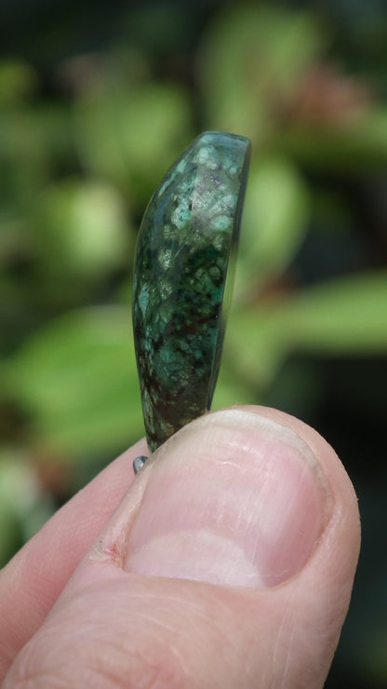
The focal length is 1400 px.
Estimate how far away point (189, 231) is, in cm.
10.3
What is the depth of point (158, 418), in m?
0.110
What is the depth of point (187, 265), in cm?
10.4
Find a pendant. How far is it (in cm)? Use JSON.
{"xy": [186, 279], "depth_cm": 10.4}
